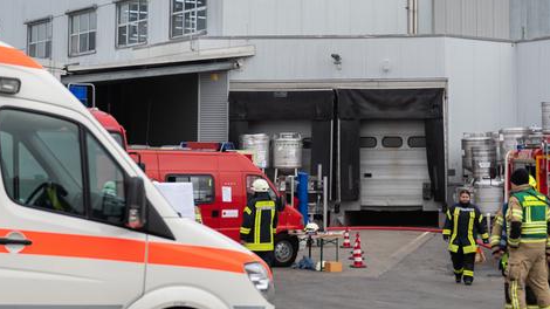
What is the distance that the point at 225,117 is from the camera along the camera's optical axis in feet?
98.5

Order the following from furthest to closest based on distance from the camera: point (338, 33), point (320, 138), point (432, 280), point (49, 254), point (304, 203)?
point (338, 33) → point (320, 138) → point (304, 203) → point (432, 280) → point (49, 254)

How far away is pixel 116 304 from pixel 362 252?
14.5 m

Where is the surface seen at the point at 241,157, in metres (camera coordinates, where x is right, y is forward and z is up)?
(-0.64, 21.08, -0.05)

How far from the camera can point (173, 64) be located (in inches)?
1226

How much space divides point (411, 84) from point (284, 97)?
11.5 feet

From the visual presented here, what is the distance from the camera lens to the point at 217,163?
2073cm

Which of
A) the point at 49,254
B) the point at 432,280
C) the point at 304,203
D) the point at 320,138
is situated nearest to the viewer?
the point at 49,254

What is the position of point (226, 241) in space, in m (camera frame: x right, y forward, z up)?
(-0.34, 7.85, -0.62)

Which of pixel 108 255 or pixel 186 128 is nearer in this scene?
pixel 108 255

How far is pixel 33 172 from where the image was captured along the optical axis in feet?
23.7

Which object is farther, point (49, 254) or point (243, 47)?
point (243, 47)

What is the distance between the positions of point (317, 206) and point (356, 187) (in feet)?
5.15

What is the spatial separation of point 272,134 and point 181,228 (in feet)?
74.2

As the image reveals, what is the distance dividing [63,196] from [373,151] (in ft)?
75.8

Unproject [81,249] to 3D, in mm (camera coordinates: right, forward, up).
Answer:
(-1264, 7242, -621)

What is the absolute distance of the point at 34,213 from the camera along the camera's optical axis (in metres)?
7.16

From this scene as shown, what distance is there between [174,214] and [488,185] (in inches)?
775

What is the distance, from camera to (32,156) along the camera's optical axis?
23.7ft

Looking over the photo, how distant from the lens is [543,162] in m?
21.0

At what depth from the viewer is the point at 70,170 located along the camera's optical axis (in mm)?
7321

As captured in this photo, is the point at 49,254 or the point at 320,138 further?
the point at 320,138

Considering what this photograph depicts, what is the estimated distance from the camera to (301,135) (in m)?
29.8
